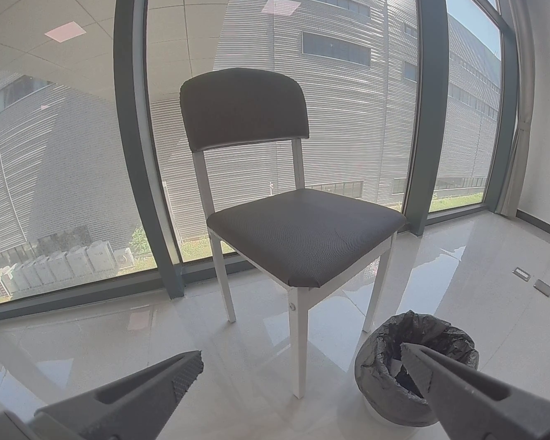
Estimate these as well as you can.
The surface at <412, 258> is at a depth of 102.5 cm.
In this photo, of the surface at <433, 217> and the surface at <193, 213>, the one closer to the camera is the surface at <193, 213>.
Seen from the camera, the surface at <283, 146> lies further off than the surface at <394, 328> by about 54.5 cm.
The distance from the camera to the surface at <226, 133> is 52.6 cm.
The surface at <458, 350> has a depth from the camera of 31.1 cm.
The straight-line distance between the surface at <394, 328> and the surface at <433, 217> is 136.5 cm.
